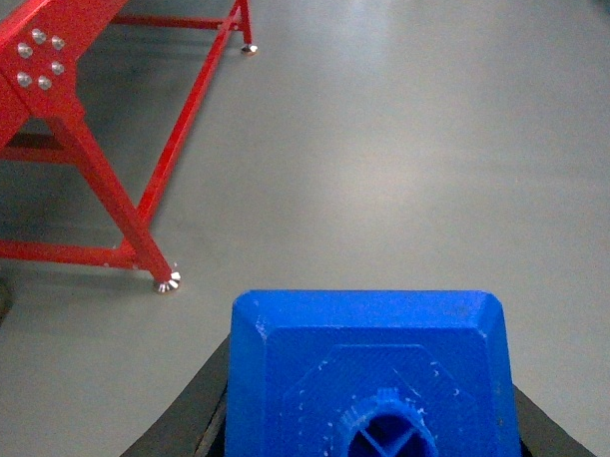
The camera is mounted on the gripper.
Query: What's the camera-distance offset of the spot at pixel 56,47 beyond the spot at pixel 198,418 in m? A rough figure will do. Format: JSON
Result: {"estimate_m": 0.57}
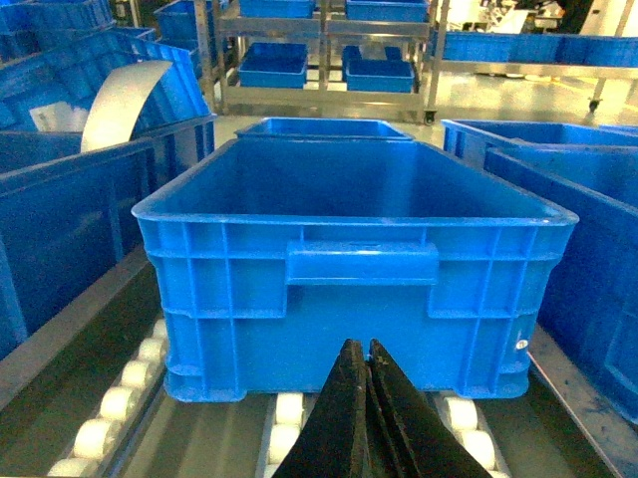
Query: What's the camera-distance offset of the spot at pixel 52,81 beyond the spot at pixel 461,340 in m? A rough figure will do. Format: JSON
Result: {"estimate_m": 0.33}
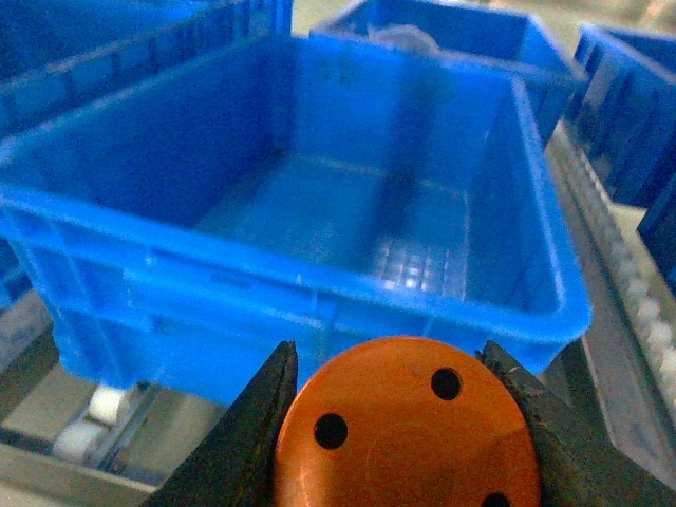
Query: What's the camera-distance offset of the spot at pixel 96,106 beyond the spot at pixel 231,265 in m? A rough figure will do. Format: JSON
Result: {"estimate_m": 0.11}
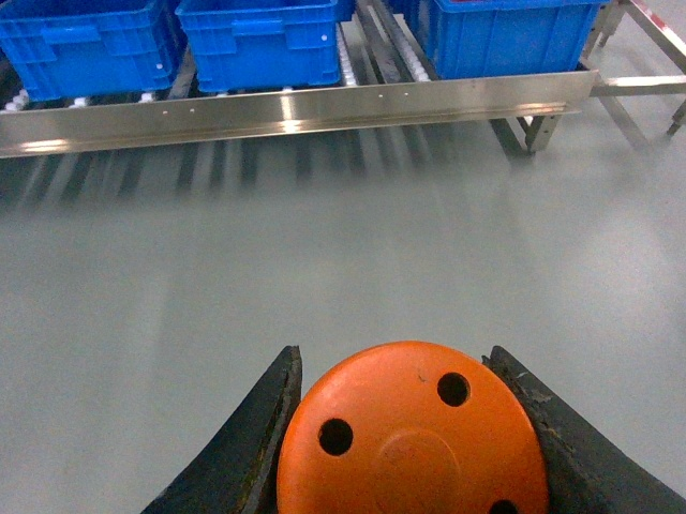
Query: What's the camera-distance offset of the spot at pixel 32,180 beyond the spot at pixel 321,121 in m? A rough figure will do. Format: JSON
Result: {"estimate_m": 0.34}
